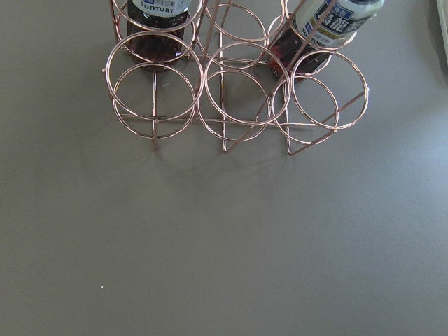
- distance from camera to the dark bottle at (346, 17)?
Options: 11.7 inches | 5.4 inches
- 11.7 inches
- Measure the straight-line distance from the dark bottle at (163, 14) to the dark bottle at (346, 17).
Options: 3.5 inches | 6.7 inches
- 6.7 inches
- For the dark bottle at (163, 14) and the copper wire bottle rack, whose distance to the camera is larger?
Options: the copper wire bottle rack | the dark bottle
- the copper wire bottle rack
